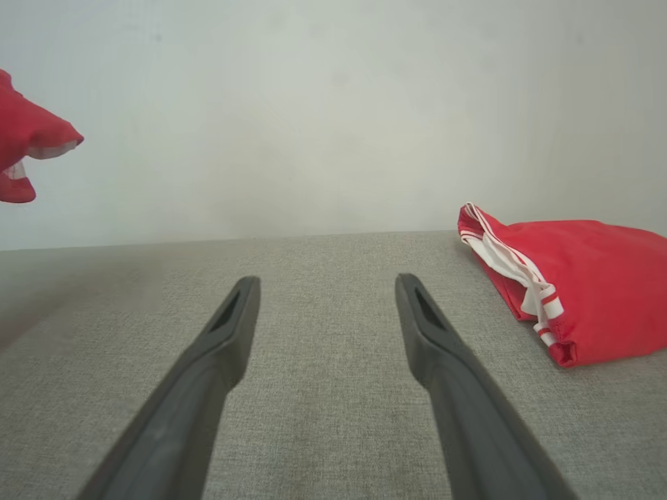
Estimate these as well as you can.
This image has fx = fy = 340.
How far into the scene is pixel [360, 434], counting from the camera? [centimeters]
approximately 17.3 centimeters

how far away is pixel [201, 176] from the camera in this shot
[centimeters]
approximately 55.1 centimeters

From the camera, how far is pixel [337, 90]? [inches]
approximately 18.8 inches

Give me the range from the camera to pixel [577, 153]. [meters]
approximately 0.478 meters

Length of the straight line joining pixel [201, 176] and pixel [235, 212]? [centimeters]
approximately 7.4 centimeters

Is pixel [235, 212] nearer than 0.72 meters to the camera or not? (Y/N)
Y

